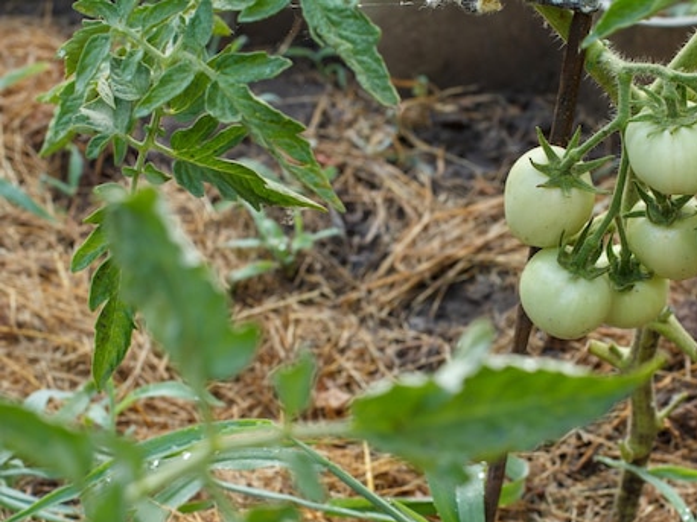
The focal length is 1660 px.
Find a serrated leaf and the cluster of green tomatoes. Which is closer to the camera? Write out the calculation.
Serrated leaf: at (483, 410), depth ~ 56.2 cm
Cluster of green tomatoes: at (653, 224), depth ~ 80.5 cm
Comparison: 56.2 < 80.5
Closer: serrated leaf
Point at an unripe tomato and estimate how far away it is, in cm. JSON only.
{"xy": [676, 155], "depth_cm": 75.7}
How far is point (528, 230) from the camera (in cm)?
81.8
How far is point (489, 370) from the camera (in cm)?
56.1
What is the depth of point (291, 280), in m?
1.441
